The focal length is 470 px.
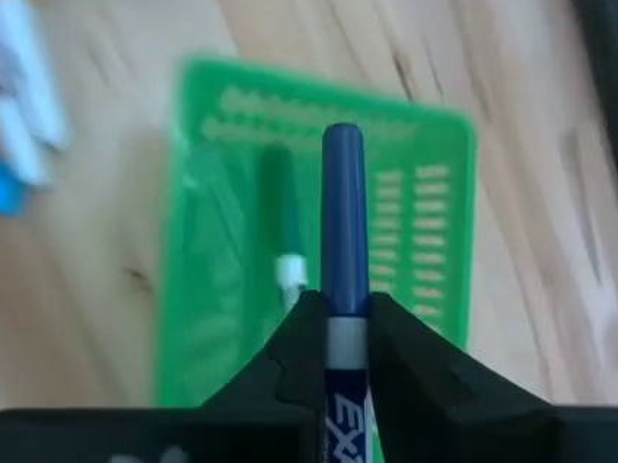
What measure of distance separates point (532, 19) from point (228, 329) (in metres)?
0.249

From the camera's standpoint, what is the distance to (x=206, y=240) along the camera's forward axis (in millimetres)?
188

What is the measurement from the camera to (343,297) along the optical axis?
100 millimetres

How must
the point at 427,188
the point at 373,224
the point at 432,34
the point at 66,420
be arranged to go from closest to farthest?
1. the point at 66,420
2. the point at 427,188
3. the point at 373,224
4. the point at 432,34

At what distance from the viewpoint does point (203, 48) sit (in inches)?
7.54

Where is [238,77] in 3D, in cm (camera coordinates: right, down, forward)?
(-2.1, -4.7, 14.3)

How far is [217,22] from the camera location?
0.194 meters

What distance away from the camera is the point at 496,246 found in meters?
0.266

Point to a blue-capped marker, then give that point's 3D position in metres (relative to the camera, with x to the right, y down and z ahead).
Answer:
(341, 226), at (0.007, -0.001, 0.104)

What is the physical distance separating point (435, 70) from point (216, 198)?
137 mm

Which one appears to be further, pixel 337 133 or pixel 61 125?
pixel 61 125

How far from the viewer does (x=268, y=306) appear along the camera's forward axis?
202 millimetres

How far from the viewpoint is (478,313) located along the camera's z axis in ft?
0.854

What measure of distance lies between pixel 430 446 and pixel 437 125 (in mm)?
137

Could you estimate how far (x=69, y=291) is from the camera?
0.170m

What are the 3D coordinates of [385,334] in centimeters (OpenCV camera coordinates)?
(1.3, 1.8, 8.3)

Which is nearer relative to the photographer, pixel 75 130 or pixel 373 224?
pixel 75 130

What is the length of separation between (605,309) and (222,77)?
0.964 feet
